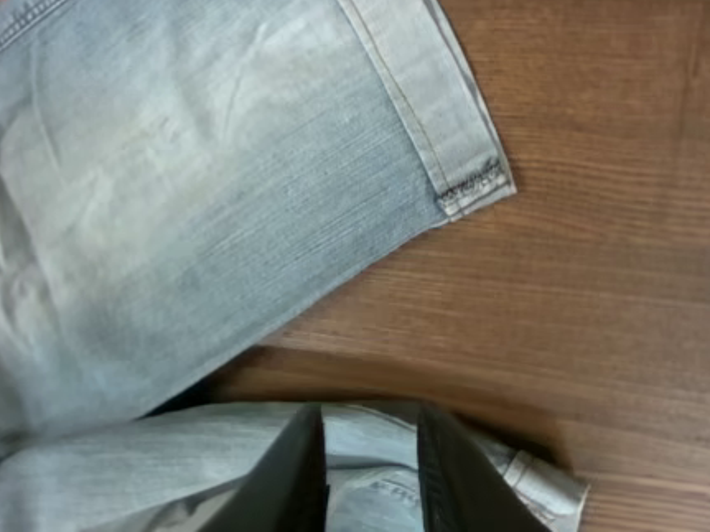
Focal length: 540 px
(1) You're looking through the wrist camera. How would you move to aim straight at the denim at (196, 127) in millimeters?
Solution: left by 97, then up by 7
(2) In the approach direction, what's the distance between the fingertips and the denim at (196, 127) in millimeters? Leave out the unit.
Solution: 198
